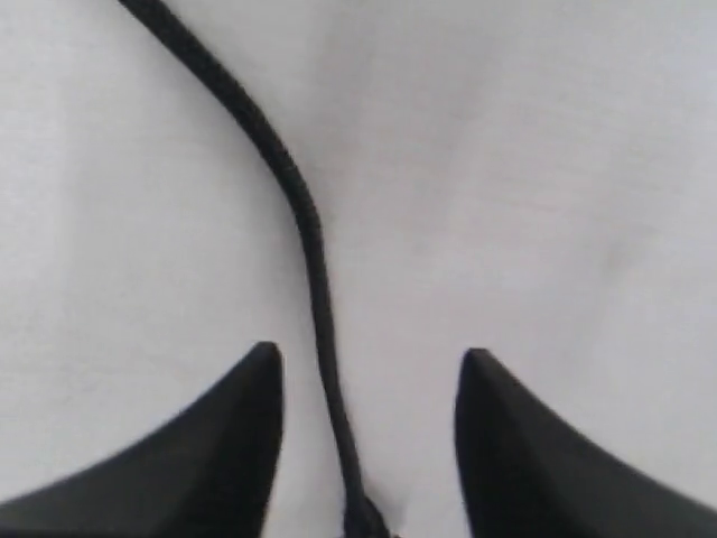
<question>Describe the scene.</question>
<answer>A thin black cord curves down from the upper left across a plain, pale surface, ending in a thicker dark part near the bottom. Two blurry dark gripper fingers reach in from the lower corners, one on each side of the cord's lower end.</answer>
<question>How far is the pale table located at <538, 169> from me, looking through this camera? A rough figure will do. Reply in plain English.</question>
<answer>Approximately 7 inches.</answer>
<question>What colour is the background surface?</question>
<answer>The surface is a pale greyish white.</answer>
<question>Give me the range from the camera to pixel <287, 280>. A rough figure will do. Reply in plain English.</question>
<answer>Maybe 7 inches.</answer>
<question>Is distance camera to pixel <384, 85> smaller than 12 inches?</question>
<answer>Yep</answer>
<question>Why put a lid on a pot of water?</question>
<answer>So it boils faster</answer>
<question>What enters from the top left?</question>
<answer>A black cord or cable</answer>
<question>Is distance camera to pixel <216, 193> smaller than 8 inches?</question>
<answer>Yep</answer>
